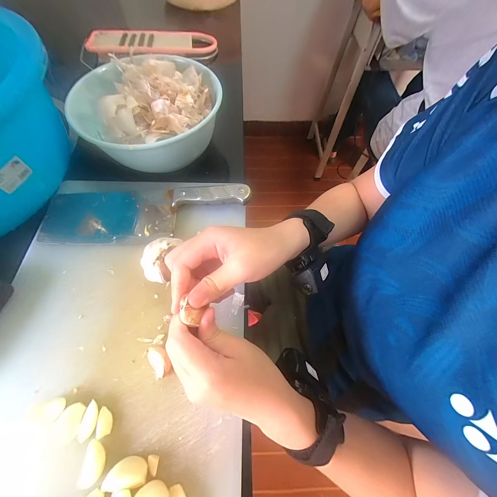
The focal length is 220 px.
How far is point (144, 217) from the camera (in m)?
0.278
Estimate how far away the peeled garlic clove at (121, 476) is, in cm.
18.1
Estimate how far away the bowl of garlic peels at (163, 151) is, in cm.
32.2
